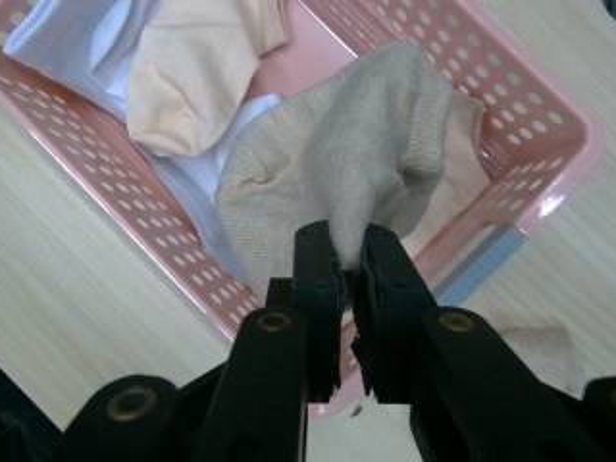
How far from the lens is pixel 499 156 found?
288 mm

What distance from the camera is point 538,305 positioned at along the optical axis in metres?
0.294

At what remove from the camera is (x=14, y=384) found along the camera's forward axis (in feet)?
1.089

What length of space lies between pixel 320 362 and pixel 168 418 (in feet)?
0.111

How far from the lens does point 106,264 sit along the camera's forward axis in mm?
317

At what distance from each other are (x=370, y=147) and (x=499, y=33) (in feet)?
0.494

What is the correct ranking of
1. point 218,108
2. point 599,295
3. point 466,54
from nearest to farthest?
point 466,54, point 218,108, point 599,295

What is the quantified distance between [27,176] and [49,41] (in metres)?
0.116

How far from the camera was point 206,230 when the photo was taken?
0.288 metres

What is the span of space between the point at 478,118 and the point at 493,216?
6.8 cm

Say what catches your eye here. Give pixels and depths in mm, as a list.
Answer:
- beige sock (351, 153): 110 mm

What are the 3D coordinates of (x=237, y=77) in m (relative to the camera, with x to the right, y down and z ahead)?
(-0.046, -0.101, 0.274)

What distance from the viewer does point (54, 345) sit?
321 mm

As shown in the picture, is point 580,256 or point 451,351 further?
point 580,256

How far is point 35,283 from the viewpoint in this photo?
321mm

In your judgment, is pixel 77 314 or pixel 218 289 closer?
pixel 218 289

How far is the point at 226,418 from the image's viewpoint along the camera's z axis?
52 mm

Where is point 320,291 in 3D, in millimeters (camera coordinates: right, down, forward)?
(2, 11, 79)
